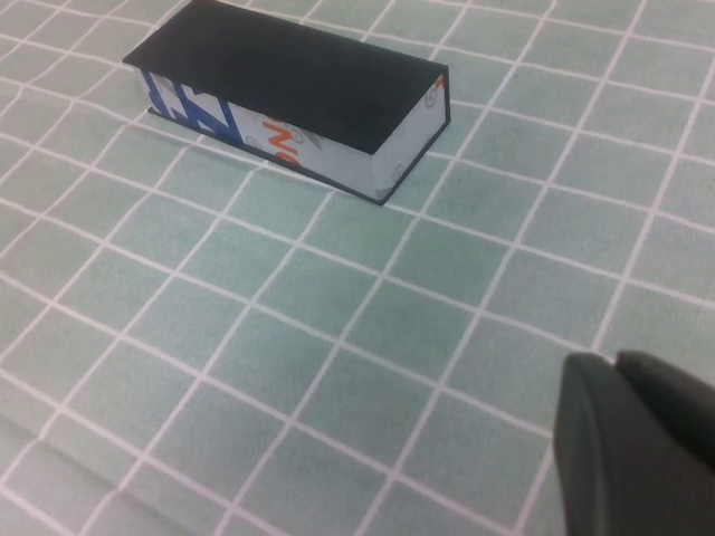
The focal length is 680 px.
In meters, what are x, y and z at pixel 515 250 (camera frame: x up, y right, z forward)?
(0.015, 0.074, 0.315)

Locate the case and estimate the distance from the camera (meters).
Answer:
(285, 73), 0.362 meters

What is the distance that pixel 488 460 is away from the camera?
0.261m

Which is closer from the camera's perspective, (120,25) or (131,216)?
(131,216)

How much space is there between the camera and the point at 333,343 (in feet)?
0.993

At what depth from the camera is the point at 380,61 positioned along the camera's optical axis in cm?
35.6

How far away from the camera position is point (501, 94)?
0.383 m

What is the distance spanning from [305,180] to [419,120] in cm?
6.8

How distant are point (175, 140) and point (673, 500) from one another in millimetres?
370

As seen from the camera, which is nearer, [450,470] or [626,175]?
[450,470]

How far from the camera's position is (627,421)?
0.092 m

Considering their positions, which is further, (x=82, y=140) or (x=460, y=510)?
(x=82, y=140)

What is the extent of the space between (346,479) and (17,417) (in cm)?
15.7

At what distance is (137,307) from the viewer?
0.334 m

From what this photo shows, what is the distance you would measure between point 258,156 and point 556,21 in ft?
0.650

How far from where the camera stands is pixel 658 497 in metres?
0.075

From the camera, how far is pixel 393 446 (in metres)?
0.271

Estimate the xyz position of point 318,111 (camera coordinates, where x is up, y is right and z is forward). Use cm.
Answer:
(8.6, -1.8, 34.2)
